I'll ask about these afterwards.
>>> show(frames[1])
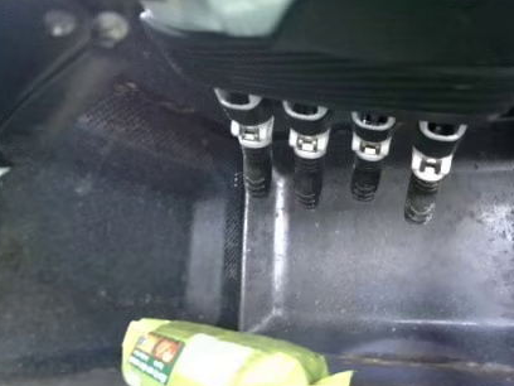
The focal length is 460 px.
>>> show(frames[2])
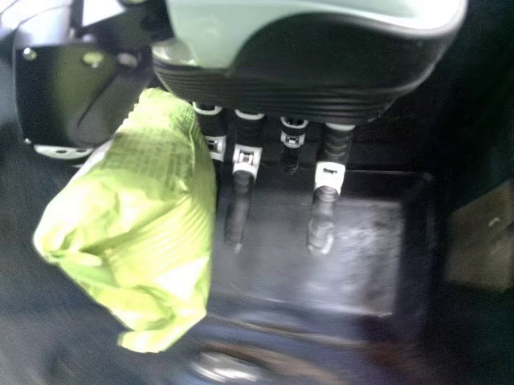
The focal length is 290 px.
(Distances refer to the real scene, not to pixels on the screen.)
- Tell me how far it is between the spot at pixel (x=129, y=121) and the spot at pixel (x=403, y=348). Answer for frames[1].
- That's roughly 25.7 cm.
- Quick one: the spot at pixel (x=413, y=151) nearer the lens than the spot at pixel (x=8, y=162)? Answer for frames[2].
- No.
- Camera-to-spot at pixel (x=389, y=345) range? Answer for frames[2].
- Close to 23.9 cm.
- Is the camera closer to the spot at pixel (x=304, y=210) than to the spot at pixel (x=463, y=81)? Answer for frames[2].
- No.
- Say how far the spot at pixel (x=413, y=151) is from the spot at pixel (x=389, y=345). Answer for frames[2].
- Roughly 18.8 cm.
